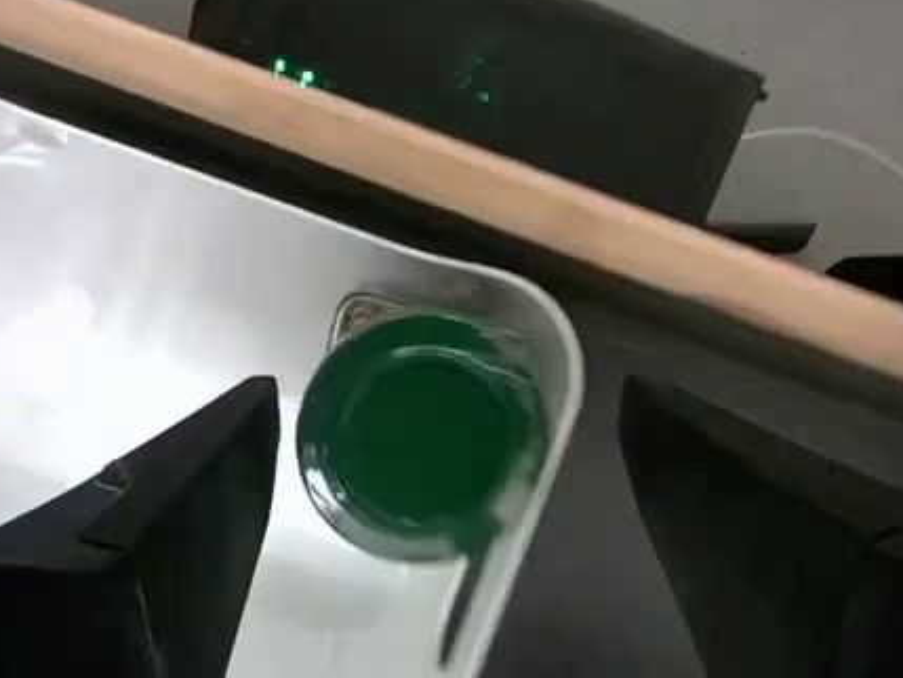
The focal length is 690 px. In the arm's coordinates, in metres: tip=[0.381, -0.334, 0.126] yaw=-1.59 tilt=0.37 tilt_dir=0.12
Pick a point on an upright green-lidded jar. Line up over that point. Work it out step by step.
Upright green-lidded jar: at (419, 439)
Where the gripper would land: (463, 401)
Error right in the image ≈ -0.008 m
Error up in the image ≈ -0.007 m
Image right, in the arm's axes = (cos(yaw), sin(yaw)) = (cos(-1.59), sin(-1.59)) = (-0.019, -1.000)
Image up, in the arm's axes = (-sin(yaw), cos(yaw)) = (1.000, -0.019)
Move = error right · image right + error up · image up = -0.008 · (-0.019, -1.000) + (-0.007) · (1.000, -0.019) = (-0.007, 0.008) m
Target = tip + move = (0.381, -0.334) + (-0.007, 0.008) = (0.374, -0.326) m
Distance to move = √((-0.007)² + 0.008²) = 0.011 m
Lined up before the move (within 0.02 m)? 0.011 < 0.02, so yes
